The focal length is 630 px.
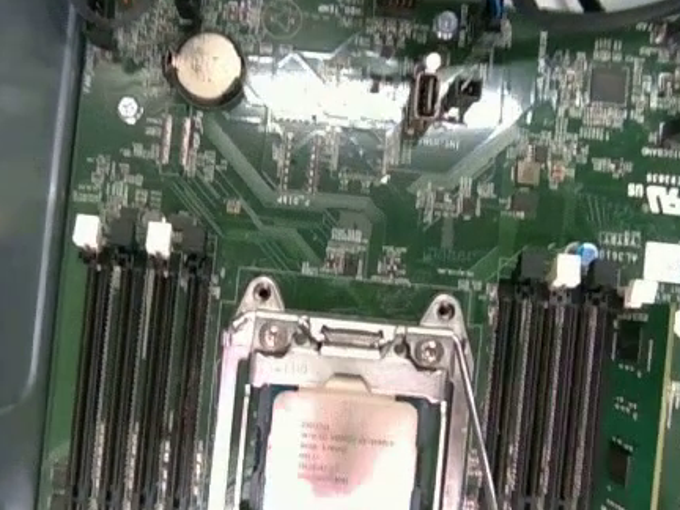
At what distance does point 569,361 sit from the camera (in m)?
0.191

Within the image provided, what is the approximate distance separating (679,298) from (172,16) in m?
0.180

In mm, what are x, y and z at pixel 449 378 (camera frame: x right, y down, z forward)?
(33, 38, 190)

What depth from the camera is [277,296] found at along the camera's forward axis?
189 millimetres

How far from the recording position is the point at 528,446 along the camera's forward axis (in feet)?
0.622

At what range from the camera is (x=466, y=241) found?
196 mm

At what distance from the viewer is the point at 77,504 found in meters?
0.179

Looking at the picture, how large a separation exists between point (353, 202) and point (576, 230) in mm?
70

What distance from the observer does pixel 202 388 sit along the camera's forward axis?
185 millimetres

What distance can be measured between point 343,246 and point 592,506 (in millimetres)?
108

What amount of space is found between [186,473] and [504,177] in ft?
0.437

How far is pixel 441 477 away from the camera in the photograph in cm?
18.8

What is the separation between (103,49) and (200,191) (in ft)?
0.178

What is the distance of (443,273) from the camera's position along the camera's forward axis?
0.638 feet

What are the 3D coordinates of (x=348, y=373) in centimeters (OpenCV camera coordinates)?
(0.2, 3.5, 18.4)

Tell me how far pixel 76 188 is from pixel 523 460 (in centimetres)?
16.0

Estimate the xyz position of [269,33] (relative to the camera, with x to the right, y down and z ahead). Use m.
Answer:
(-0.022, -0.069, 0.197)

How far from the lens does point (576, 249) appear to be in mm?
194
